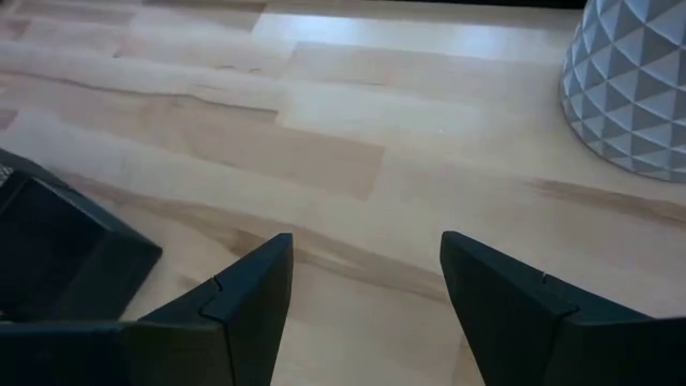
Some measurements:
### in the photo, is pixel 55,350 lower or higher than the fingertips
lower

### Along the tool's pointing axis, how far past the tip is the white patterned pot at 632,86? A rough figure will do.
roughly 73 millimetres

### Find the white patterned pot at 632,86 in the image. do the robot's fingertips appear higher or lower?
lower

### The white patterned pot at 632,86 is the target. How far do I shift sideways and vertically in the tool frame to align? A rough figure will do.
125 millimetres to the right and 45 millimetres up

